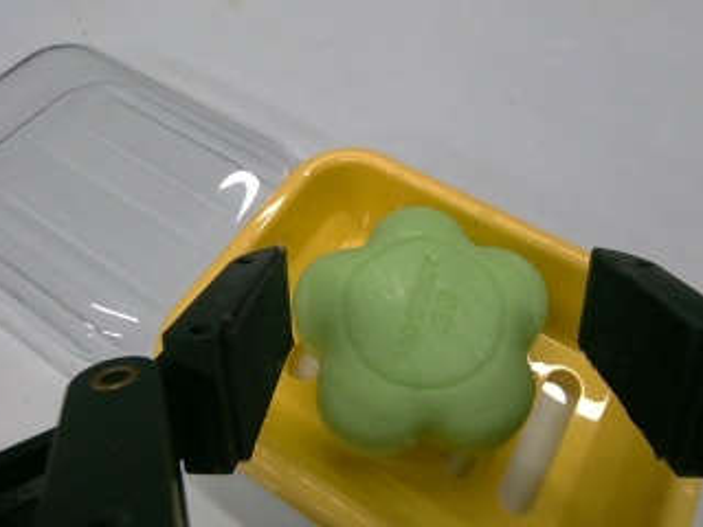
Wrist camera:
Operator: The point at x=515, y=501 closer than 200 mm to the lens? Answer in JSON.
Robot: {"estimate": true}
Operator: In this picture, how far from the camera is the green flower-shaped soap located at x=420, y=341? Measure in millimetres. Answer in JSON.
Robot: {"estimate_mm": 107}
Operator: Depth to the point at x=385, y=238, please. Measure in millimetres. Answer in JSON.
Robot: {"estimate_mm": 122}
